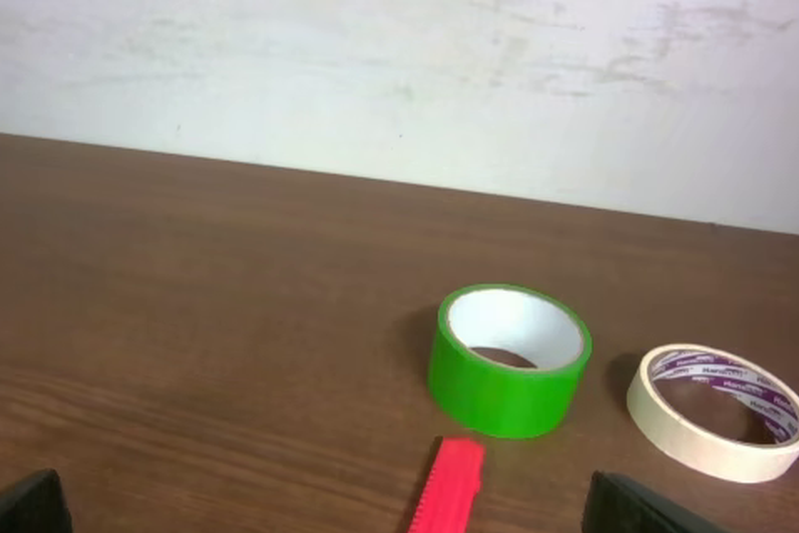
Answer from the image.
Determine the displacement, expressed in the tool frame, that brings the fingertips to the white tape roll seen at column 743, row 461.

Move 22.0 centimetres right, 12.8 centimetres down and 15.6 centimetres forward.

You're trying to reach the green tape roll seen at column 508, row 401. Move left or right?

Pretty sure it's right.

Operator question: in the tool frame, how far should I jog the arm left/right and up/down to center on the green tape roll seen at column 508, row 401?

Move 9.8 centimetres right and 10.6 centimetres down.

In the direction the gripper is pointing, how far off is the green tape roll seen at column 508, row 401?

18.0 centimetres in the pointing direction.

